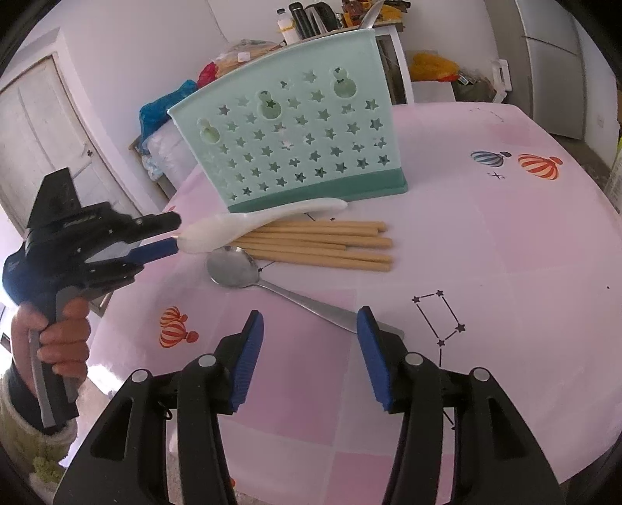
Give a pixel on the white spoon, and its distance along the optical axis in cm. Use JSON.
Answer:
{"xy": [233, 229], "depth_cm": 21.0}

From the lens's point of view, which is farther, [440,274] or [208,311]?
[208,311]

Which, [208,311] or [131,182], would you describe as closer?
[208,311]

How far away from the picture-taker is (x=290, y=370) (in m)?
0.12

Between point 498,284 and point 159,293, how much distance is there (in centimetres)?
28.6

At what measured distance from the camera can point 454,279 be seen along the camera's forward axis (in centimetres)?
12.5

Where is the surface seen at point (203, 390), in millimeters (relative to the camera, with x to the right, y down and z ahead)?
(-33, 42, 61)

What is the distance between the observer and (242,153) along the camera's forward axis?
187 millimetres

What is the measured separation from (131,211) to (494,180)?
199.1 cm

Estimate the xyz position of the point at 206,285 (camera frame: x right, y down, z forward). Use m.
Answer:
(-0.089, 0.025, 0.196)

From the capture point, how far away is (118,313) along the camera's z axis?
21.7cm

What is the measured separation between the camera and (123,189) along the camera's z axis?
132.9 cm

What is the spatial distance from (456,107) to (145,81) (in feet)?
6.29

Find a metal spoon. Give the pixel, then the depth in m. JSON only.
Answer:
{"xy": [233, 267], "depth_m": 0.183}

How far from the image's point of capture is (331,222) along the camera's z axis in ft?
0.62

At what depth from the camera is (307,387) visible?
112 mm

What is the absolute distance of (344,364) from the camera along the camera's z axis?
0.12m

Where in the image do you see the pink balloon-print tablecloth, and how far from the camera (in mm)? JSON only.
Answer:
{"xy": [485, 241], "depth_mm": 132}

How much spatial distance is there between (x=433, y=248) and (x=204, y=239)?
193mm

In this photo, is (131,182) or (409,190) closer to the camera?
(409,190)

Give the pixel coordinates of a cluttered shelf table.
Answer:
(331, 19)
